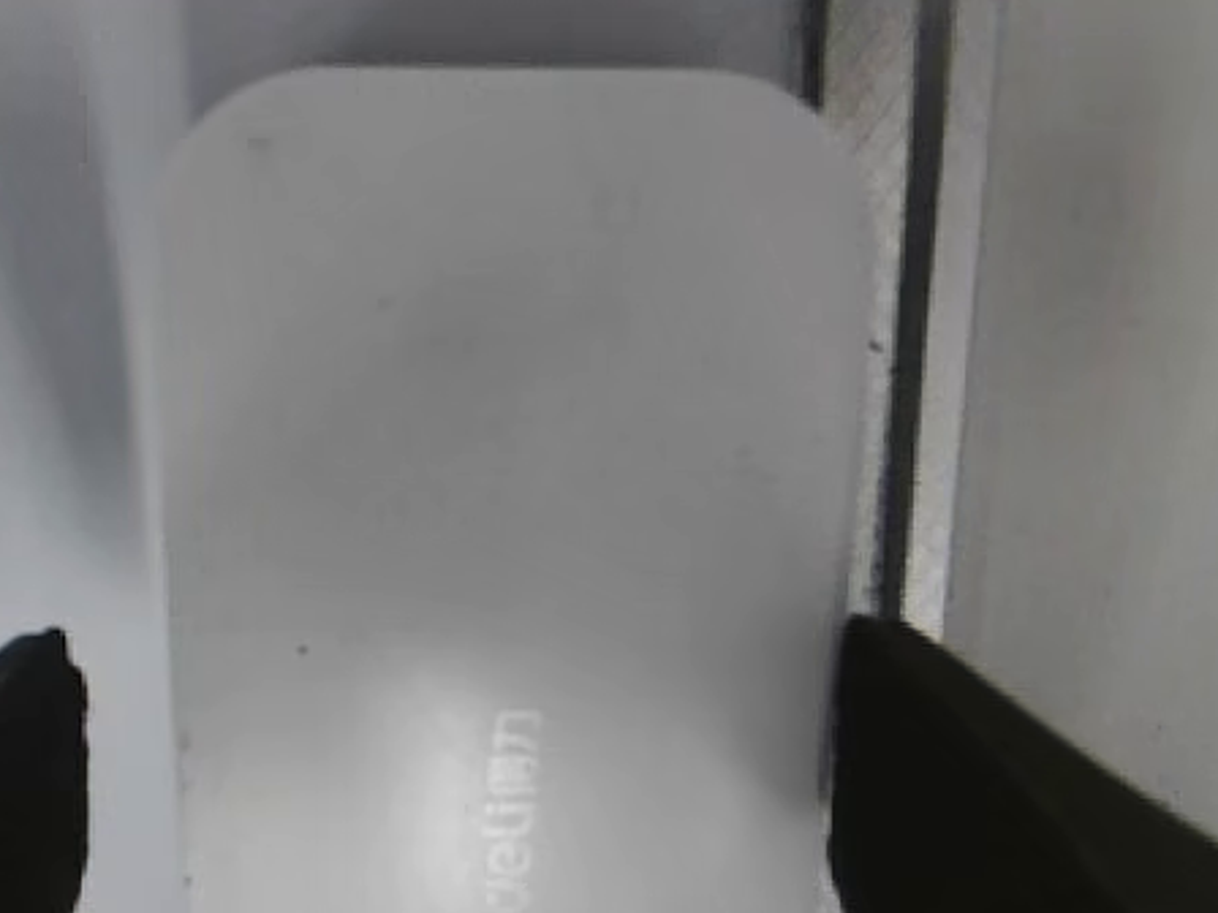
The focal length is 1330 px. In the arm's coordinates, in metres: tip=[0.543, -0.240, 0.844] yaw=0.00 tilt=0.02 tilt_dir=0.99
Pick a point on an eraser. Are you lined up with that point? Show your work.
Eraser: pixel (496, 430)
Where the gripper would land: (456, 679)
Offset right in the picture ≈ 0.004 m
Offset up in the picture ≈ 0.024 m
Picture right, in the arm's axes = (cos(yaw), sin(yaw)) = (cos(0.00), sin(0.00)) = (1.000, 0.000)
Picture up, in the arm's axes = (-sin(yaw), cos(yaw)) = (0.000, 1.000)
Move = offset right * picture right + offset up * picture up = 0.004 * (1.000, 0.000) + 0.024 * (0.000, 1.000) = (0.004, 0.024) m
Target = tip + move = (0.543, -0.240) + (0.004, 0.024) = (0.547, -0.216) m
Distance to move = sqrt(0.004^2 + 0.024^2) = 0.024 m
Lined up (within 0.02 m)? 0.024 >= 0.02, so no
